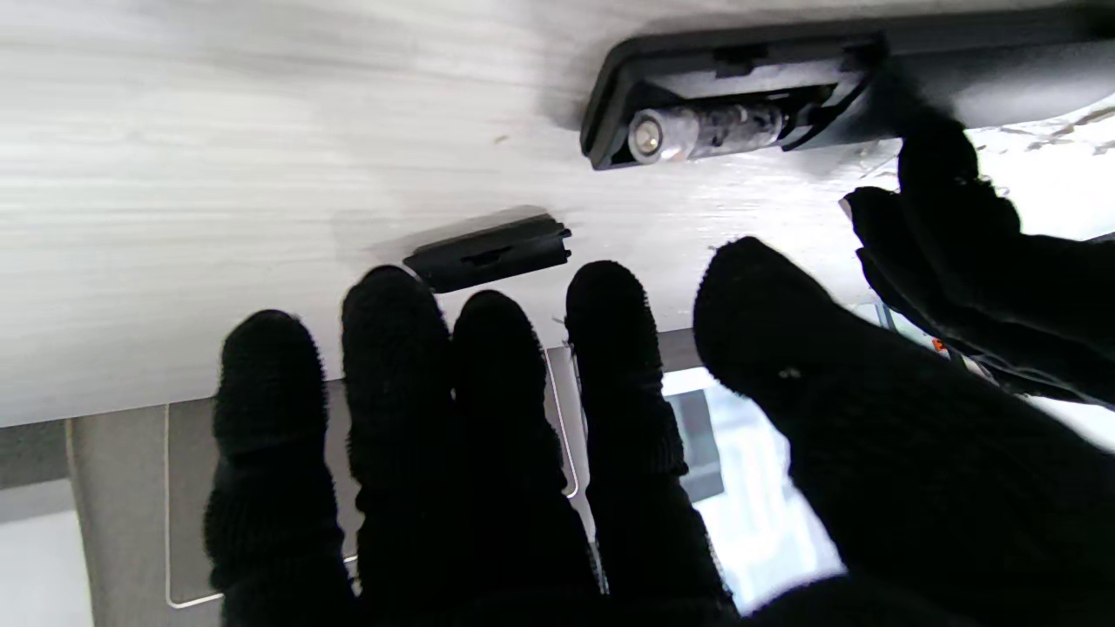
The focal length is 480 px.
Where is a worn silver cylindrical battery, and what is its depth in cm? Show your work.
Pixel: (679, 133)
Endpoints: (704, 107), (708, 156)
Span in pixels = sqrt((708 - 704)^2 + (156 - 107)^2) = 49 px
True span ≈ 1.0 cm
Depth = focal length * true span / span in pixels = 480 * 1.0 / 49 = 9.8 cm
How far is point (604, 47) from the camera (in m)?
0.093
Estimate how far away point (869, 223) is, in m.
0.152
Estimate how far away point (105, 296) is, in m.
0.152
